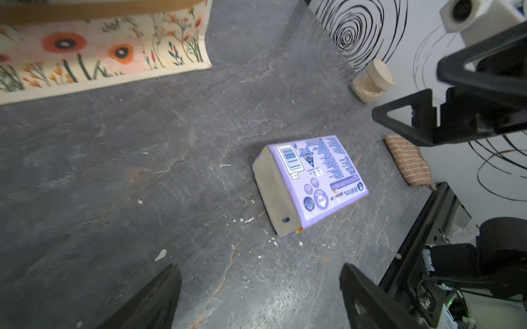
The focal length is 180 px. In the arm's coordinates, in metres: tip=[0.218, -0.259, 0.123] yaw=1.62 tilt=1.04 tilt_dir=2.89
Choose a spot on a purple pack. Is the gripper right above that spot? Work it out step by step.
Purple pack: pixel (308, 178)
Going straight down, the gripper lands at: (208, 272)
Offset right in the image ≈ 0.090 m
Offset up in the image ≈ 0.091 m
Image right, in the arm's axes = (cos(yaw), sin(yaw)) = (cos(1.62), sin(1.62)) = (-0.049, 0.999)
Image up, in the arm's axes = (-sin(yaw), cos(yaw)) = (-0.999, -0.049)
Move = offset right × image right + offset up × image up = 0.090 × (-0.049, 0.999) + 0.091 × (-0.999, -0.049) = (-0.095, 0.085) m
Goal = tip + move = (0.218, -0.259) + (-0.095, 0.085) = (0.123, -0.174) m
Length of the move = √((-0.095)² + 0.085²) = 0.127 m
Lined up (within 0.02 m)? 0.127 ≥ 0.02, so no
